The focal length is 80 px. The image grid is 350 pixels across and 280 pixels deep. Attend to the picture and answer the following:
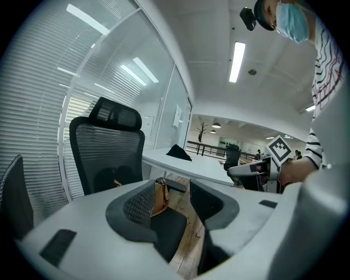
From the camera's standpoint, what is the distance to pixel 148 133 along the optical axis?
108.6cm

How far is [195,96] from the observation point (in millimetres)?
3157

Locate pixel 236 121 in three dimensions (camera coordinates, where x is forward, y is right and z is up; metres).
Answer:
(2.779, 2.435, 0.743)

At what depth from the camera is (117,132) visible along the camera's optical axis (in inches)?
19.34

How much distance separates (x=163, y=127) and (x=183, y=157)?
64.4 cm

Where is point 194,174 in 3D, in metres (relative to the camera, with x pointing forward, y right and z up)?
(0.630, 0.158, -0.278)

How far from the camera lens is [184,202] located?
46.39 inches

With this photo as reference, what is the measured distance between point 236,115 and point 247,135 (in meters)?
2.083

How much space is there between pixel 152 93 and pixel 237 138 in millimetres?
4898

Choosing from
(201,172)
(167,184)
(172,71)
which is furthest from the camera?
(172,71)

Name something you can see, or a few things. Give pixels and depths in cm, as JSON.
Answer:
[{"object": "bag", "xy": [160, 196], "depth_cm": 46.5}]

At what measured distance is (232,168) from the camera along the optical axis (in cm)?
19.7

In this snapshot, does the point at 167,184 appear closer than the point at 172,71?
Yes

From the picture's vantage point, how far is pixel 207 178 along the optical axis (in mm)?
595

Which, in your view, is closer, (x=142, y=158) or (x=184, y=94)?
(x=142, y=158)

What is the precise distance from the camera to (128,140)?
565mm

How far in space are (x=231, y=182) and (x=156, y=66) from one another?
152.9cm

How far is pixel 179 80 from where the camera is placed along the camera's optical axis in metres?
1.574
